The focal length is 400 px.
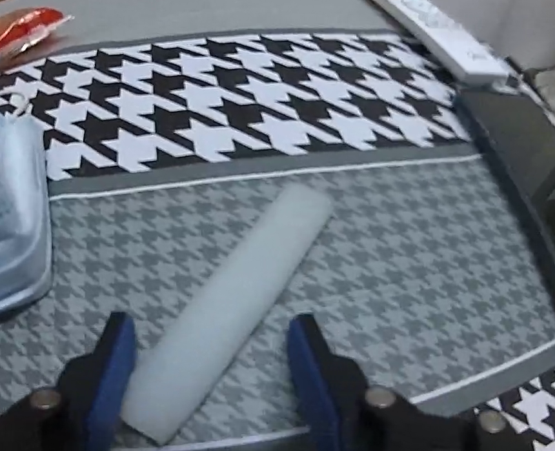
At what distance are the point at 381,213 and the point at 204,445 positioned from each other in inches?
4.46

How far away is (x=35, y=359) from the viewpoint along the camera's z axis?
11.2 centimetres

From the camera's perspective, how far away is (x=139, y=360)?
117mm

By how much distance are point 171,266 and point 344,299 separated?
64mm

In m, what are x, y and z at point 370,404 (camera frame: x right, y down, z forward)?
(0.021, 0.039, 0.079)

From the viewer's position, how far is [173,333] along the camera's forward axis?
0.397ft

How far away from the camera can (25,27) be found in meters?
0.20

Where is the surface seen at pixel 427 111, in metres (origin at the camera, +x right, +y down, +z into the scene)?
(0.089, -0.065, 0.213)

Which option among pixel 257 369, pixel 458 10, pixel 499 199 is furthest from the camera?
pixel 458 10

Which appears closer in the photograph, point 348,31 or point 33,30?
point 33,30

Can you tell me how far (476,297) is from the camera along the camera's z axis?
0.15 metres

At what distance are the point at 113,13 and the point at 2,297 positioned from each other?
23.9cm

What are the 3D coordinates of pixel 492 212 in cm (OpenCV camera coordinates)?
(10.6, -0.6, 17.4)

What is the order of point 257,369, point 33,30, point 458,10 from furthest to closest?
1. point 458,10
2. point 33,30
3. point 257,369

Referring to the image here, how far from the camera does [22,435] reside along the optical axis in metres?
0.06

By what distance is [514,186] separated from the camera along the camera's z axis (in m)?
0.17

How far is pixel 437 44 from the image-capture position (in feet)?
0.77

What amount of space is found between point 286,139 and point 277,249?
6.5cm

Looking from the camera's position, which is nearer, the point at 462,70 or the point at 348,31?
the point at 462,70

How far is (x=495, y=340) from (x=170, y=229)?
138 mm

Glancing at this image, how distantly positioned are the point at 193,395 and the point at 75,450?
0.170ft

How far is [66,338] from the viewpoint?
119 millimetres

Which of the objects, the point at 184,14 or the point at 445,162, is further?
the point at 184,14
